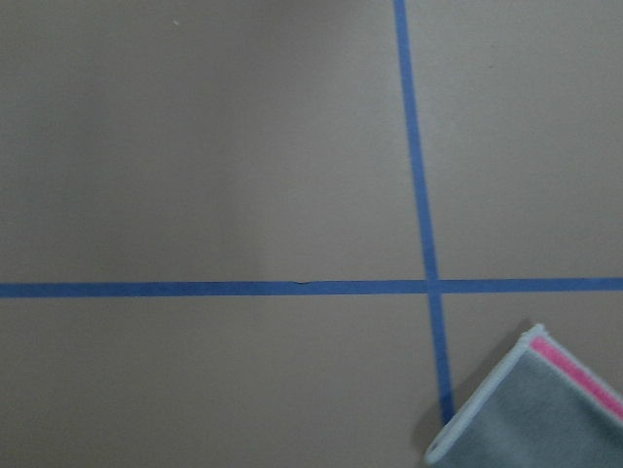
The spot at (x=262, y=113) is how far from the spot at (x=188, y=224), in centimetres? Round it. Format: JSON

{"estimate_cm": 10}

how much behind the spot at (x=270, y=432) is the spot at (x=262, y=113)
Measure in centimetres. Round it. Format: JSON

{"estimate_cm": 6}

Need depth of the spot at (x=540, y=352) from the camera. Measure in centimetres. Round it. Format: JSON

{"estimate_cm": 32}

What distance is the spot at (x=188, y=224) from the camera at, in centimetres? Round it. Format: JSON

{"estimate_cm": 32}

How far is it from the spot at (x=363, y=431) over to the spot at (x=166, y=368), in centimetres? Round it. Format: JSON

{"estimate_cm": 14}

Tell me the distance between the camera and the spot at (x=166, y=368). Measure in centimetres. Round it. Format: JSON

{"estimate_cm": 30}

